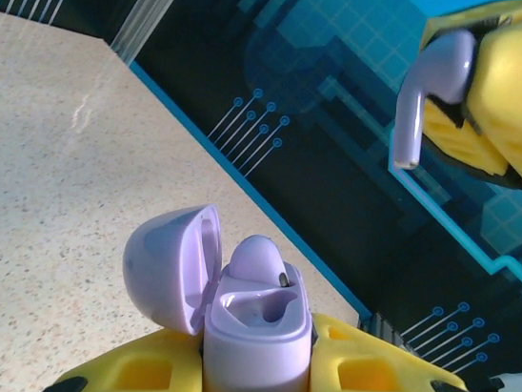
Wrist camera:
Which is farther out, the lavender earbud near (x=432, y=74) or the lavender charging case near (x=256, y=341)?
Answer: lavender earbud
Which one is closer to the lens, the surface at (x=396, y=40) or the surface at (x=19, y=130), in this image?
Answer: surface at (x=19, y=130)
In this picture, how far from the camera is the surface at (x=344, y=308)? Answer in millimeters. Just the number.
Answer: 624
